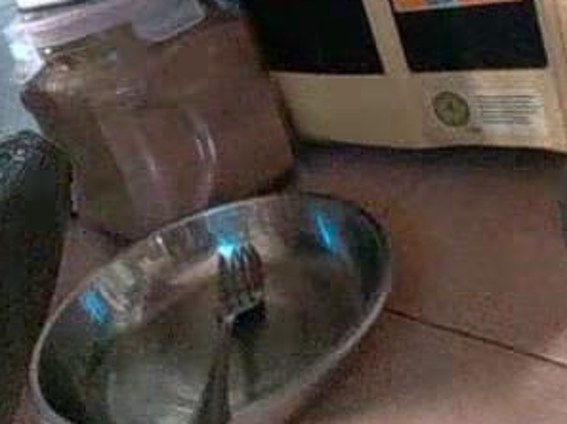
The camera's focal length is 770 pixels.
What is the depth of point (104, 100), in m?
0.387
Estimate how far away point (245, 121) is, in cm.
42.4
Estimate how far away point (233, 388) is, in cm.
30.6
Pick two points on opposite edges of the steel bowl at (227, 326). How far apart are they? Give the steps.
Actual size ≈ 14.9 cm
Edge pixels: (34, 399), (390, 265)
Apparent size = √((390 - 34)² + (399 - 265)²) = 380 px
